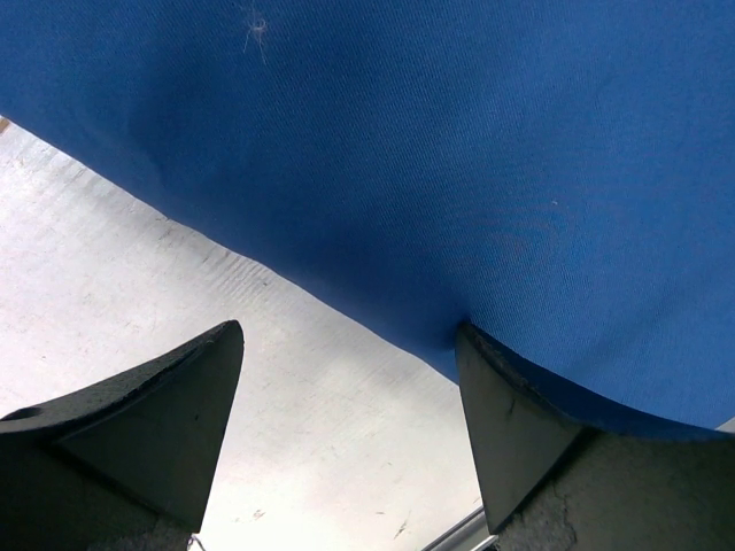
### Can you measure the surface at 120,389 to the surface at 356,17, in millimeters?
109 millimeters.

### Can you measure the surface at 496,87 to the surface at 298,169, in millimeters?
64 millimeters.

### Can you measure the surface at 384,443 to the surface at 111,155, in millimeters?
204 millimeters.

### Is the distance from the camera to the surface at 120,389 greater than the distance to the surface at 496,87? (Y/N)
N.

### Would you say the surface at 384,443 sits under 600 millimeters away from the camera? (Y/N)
Y.

